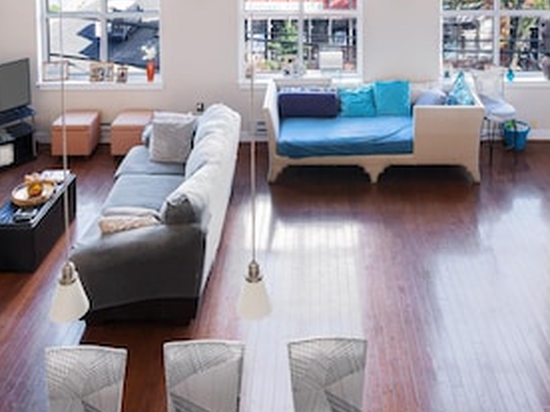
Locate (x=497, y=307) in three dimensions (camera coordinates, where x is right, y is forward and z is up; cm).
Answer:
(174, 925, -80)

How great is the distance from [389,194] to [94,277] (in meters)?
4.59

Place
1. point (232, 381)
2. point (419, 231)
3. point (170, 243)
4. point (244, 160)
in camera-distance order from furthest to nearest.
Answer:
point (244, 160), point (419, 231), point (170, 243), point (232, 381)

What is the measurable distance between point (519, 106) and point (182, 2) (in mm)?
4292

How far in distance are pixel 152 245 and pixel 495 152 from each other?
6565 millimetres

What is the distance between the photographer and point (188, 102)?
14.5 metres

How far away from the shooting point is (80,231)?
1114cm

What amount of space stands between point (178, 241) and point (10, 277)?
6.77 feet

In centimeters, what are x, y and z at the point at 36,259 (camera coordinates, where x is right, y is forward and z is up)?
(-202, 1021, -45)

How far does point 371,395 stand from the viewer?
25.4 feet

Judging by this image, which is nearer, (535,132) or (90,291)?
(90,291)

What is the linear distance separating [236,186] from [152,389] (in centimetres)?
528

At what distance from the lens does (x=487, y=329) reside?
8.82 meters

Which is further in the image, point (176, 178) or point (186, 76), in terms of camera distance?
point (186, 76)

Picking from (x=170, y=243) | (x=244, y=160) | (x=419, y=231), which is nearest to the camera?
(x=170, y=243)

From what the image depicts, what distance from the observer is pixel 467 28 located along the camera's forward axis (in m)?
14.5

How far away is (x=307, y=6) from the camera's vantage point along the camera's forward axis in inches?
570

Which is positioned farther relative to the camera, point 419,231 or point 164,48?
point 164,48

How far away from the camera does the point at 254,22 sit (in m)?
14.6

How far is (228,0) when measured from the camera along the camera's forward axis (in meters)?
14.2

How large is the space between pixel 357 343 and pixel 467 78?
863 centimetres

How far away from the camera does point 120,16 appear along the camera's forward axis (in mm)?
14540

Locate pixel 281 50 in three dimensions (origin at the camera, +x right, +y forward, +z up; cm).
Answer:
(9, 1462, 192)
